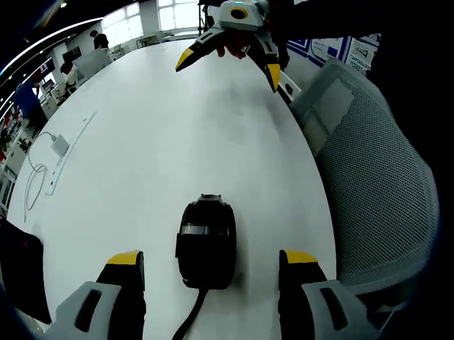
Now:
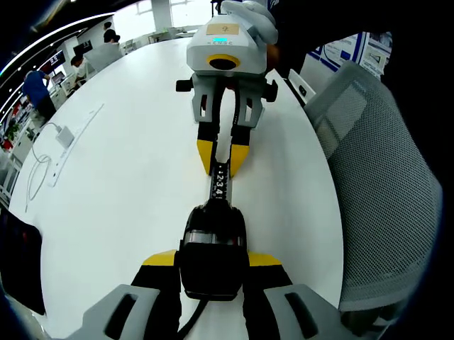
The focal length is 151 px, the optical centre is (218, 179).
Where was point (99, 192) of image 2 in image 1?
[96, 196]
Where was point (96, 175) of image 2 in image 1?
[92, 180]
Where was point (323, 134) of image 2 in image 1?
[309, 131]
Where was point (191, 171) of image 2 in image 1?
[183, 171]
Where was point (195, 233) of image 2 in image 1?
[189, 226]
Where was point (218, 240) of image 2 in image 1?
[210, 231]
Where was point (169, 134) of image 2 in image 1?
[161, 137]
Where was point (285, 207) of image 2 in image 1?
[275, 202]
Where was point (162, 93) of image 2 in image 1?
[153, 97]
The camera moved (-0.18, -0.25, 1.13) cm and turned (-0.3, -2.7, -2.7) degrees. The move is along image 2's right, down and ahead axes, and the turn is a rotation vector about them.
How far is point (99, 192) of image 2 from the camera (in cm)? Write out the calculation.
In image 1: (96, 196)
Lens distortion: too large to triangulate
Estimated depth ≈ 19.3 cm
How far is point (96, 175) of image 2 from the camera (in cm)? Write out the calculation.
In image 1: (92, 180)
Lens distortion: too large to triangulate
Estimated depth ≈ 20.9 cm
